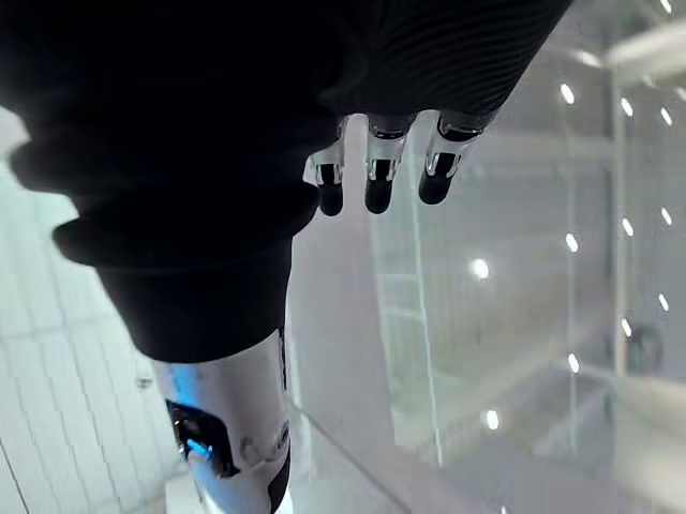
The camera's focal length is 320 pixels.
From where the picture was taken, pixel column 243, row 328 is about 6.4 centimeters away.
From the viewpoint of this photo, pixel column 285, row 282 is 7.1 centimeters away.
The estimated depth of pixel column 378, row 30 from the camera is 5.2 centimeters.
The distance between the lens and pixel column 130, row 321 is 6.2 centimeters.
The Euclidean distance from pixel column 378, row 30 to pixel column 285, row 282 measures 4.9 centimeters.
